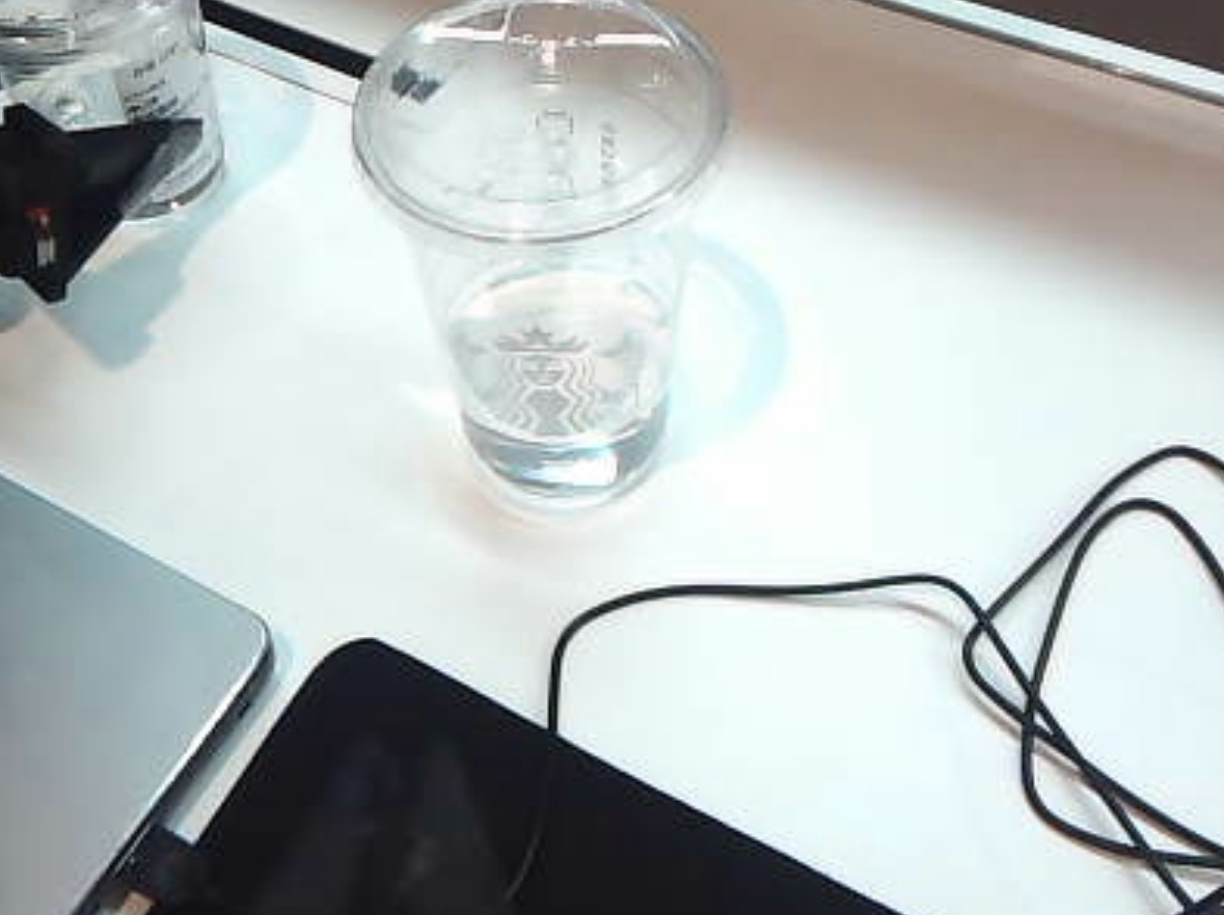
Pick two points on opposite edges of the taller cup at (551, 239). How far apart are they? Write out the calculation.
Real span ≈ 8.0 cm
Endpoints: (423, 291), (704, 179)
Apparent span = √((704 - 423)² + (291 - 179)²) = 302 px
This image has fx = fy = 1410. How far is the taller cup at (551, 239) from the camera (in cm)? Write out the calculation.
Depth = focal length × real span / apparent span = 1410 × 8.0 / 302 = 37.4 cm
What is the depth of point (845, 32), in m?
0.59
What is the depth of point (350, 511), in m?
0.45
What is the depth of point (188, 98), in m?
0.50
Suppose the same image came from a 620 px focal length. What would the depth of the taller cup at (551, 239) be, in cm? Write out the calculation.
Depth = focal length × real span / apparent span = 620 × 8.0 / 302 = 16.4 cm
